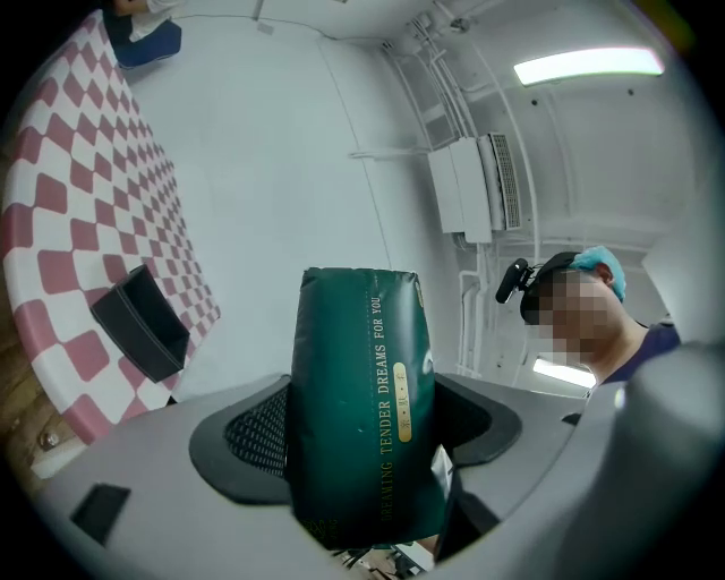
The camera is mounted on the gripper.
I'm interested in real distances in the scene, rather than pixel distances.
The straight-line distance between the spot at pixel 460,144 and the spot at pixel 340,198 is 4.0 ft.
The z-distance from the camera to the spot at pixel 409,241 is 5.5 ft.
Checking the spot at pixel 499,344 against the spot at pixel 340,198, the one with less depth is the spot at pixel 340,198.
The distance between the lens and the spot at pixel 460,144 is 3.7 ft.
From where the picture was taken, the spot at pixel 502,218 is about 4.0 ft away.
